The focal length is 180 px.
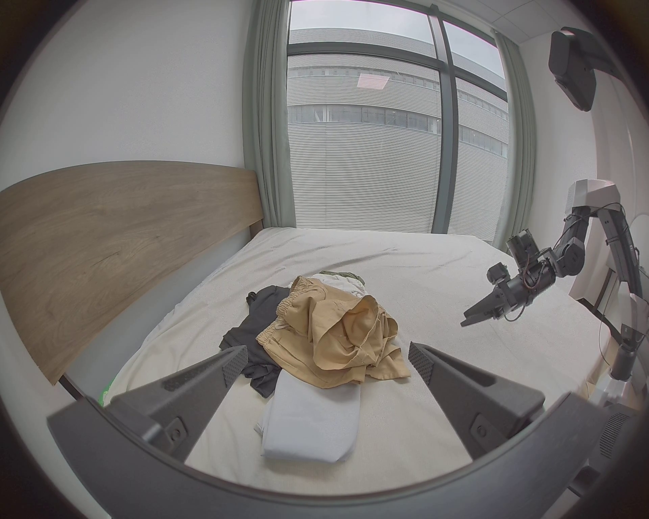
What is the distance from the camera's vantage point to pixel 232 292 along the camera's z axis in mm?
573

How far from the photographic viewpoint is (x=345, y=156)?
1.339 metres

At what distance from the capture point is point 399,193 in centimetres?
144.7

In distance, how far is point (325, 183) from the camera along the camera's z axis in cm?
142.8

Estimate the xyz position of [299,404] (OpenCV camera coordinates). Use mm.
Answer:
(-42, 245, 243)

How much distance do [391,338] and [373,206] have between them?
132.3cm

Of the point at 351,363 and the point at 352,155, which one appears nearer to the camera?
the point at 351,363

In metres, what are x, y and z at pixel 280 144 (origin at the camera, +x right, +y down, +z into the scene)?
(-0.318, -0.835, 1.117)

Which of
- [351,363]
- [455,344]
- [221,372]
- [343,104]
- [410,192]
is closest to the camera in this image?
[221,372]

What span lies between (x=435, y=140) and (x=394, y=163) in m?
0.488

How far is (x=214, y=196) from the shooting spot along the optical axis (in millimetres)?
750

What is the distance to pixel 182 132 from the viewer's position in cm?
51.9

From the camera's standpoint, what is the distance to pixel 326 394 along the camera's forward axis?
271 mm

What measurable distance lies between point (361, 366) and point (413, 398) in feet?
0.429

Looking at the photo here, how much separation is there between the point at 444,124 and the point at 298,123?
1.298m

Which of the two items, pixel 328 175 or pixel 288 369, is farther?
pixel 328 175

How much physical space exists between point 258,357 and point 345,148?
1.537 meters

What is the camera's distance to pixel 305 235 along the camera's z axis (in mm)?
1210

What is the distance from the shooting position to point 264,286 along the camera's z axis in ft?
2.035

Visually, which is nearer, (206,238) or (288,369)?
(288,369)

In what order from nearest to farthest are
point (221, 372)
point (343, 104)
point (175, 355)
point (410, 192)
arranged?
point (221, 372) < point (175, 355) < point (343, 104) < point (410, 192)

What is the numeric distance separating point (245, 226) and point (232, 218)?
155mm

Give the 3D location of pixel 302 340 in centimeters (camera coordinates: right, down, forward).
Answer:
(-4.8, 17.6, 36.1)
